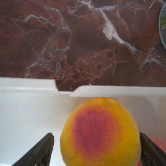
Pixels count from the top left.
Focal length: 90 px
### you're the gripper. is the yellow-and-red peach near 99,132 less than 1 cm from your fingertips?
no

